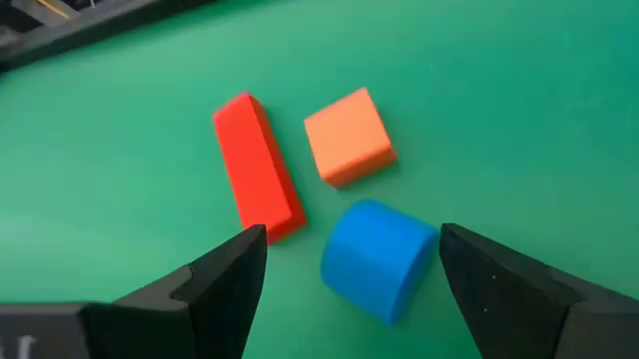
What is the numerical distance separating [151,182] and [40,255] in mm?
127

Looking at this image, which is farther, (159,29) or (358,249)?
(159,29)

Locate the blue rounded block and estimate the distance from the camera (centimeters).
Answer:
[378,258], 11.4 centimeters

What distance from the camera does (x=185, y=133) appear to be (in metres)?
0.220

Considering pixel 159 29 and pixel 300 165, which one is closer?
pixel 300 165

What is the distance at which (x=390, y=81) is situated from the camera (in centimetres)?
15.9

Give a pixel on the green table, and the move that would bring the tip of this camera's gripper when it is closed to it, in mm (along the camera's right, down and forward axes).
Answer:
(519, 111), offset (69, -47, 19)

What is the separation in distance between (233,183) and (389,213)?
8.0 cm

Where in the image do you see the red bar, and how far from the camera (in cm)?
(257, 165), 15.8 cm

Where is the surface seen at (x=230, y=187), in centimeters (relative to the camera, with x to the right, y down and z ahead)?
(-5.2, 0.3, 18.6)

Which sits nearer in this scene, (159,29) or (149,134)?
(149,134)

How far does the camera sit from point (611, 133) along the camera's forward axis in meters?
0.112

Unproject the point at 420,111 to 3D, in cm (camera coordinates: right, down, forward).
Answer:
(4.6, -3.2, 14.7)

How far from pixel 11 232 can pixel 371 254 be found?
1.115 ft

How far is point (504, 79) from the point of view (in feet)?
0.441

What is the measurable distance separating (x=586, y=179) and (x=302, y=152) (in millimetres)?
120

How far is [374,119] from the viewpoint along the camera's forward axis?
0.138 meters

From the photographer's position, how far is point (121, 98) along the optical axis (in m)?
0.272

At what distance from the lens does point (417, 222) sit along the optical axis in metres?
0.121

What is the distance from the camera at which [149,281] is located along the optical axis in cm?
19.3

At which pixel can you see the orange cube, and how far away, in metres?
[348,137], 0.141 metres
